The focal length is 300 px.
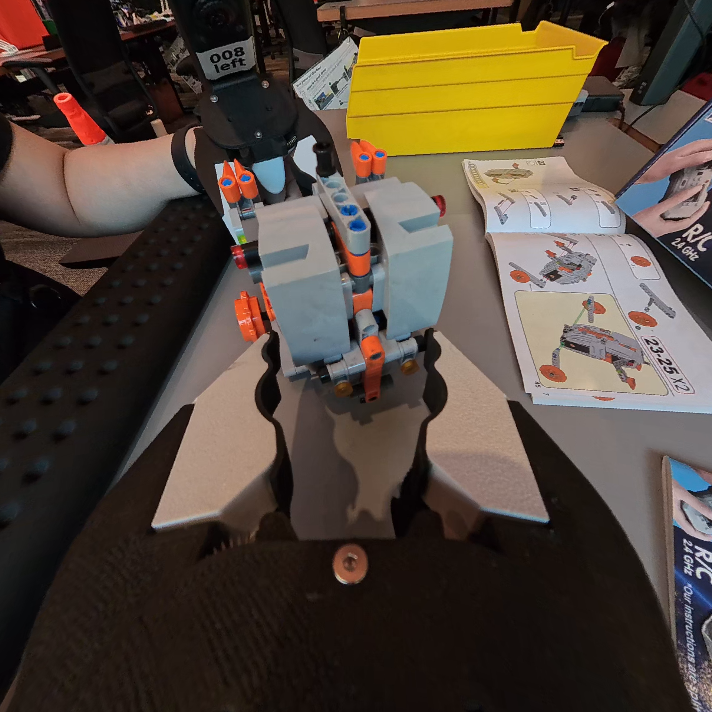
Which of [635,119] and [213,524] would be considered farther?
[635,119]

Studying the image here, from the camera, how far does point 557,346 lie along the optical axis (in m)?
0.205

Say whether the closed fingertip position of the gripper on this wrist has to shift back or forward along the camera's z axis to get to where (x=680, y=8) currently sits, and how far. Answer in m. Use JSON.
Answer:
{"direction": "forward", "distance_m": 0.273}

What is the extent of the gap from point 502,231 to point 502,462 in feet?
0.932

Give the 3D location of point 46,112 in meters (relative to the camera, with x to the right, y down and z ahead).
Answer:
(-2.138, -1.685, 2.064)

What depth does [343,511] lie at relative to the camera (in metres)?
0.153

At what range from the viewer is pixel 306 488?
0.160m

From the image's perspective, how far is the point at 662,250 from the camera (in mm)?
259

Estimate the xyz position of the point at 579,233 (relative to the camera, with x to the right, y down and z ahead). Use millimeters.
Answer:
(212, -116, 284)

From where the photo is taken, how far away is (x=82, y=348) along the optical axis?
0.204 metres

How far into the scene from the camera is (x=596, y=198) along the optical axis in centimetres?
29.1

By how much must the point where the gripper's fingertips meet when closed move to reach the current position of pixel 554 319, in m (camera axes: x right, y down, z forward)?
(0.147, -0.013, 0.066)

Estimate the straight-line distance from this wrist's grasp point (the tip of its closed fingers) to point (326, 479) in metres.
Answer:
0.082

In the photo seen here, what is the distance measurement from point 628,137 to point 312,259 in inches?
22.79

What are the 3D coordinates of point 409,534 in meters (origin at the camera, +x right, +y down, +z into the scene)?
(0.026, 0.086, 0.144)

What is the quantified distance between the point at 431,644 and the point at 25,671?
58 mm

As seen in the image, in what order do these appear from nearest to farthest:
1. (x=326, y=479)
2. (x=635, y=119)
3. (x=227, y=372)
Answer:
(x=227, y=372), (x=326, y=479), (x=635, y=119)

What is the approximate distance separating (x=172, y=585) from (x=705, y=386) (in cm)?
27.3

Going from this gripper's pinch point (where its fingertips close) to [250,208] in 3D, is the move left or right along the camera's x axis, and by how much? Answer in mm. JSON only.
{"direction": "left", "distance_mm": 57}

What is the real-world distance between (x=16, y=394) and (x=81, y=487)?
0.088m

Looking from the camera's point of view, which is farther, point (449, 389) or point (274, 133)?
point (274, 133)

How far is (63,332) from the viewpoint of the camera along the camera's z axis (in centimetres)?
21.5

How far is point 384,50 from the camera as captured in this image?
482 mm

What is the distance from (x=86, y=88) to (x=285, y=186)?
7.370 ft

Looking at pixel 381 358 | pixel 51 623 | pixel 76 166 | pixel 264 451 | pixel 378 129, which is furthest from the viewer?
pixel 378 129

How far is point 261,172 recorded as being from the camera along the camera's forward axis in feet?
0.823

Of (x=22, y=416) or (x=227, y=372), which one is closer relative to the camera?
(x=227, y=372)
